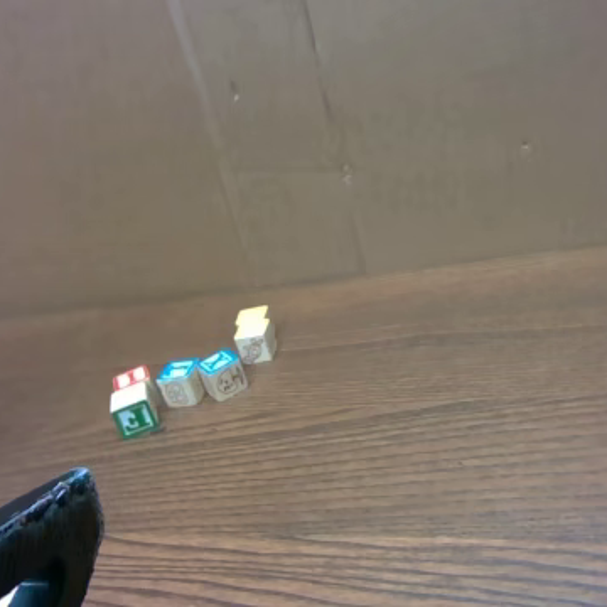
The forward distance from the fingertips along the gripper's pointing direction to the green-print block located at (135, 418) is 0.298m.
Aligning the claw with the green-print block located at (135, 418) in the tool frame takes 0.189m left and 0.206m down.
